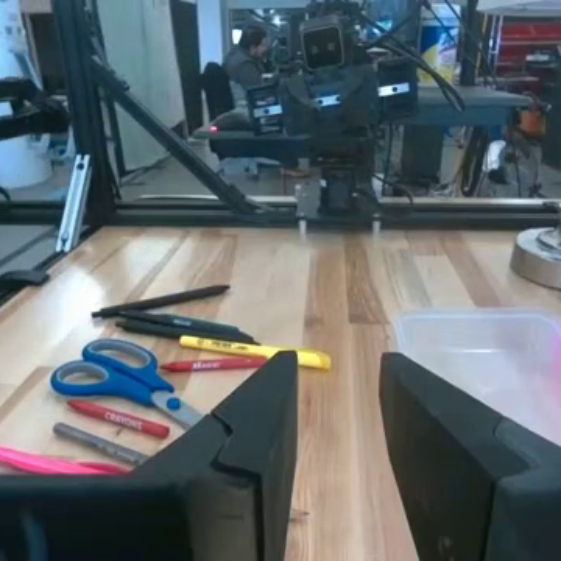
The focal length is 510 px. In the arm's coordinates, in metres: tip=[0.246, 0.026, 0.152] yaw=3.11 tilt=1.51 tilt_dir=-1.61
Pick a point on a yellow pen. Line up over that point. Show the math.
Yellow pen: at (314, 359)
Where the gripper would land: below the image
Error right in the image ~ 0.014 m
Error up in the image ~ 0.268 m
Image right, in the arm's axes = (cos(yaw), sin(yaw)) = (cos(3.11), sin(3.11)) = (-1.000, 0.032)
Image up, in the arm's axes = (-sin(yaw), cos(yaw)) = (-0.032, -1.000)
Move = error right * image right + error up * image up = 0.014 * (-1.000, 0.032) + 0.268 * (-0.032, -1.000) = (-0.023, -0.268) m
Target = tip + move = (0.246, 0.026) + (-0.023, -0.268) = (0.223, -0.242) m
Distance to move = sqrt((-0.023)**2 + (-0.268)**2) = 0.269 m
Lined up already (within 0.02 m)? 0.269 >= 0.02, so no
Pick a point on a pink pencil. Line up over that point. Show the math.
Pink pencil: at (30, 462)
Where the gripper would land: below the image
Error right in the image ~ -0.170 m
Error up in the image ~ 0.152 m
Image right, in the arm's axes = (cos(yaw), sin(yaw)) = (cos(3.11), sin(3.11)) = (-1.000, 0.032)
Image up, in the arm's axes = (-sin(yaw), cos(yaw)) = (-0.032, -1.000)
Move = error right * image right + error up * image up = -0.170 * (-1.000, 0.032) + 0.152 * (-0.032, -1.000) = (0.165, -0.157) m
Target = tip + move = (0.246, 0.026) + (0.165, -0.157) = (0.411, -0.131) m
Distance to move = sqrt(0.165**2 + (-0.157)**2) = 0.228 m
Lined up already (within 0.02 m)? 0.228 >= 0.02, so no
